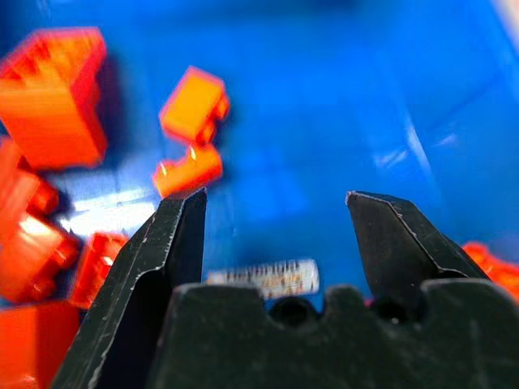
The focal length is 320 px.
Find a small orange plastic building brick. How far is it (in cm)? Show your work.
Location: (181, 177)
Endpoints: (156, 186), (219, 155)
Span in the image = sqrt((219 - 156)^2 + (186 - 155)^2) = 70 px
Actual span ≈ 3.0 cm
Distance from the camera = focal length * actual span / span in the image = 320 * 3.0 / 70 = 13.7 cm
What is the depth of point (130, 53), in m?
0.17
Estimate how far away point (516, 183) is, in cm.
11.8
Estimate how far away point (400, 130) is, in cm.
16.9
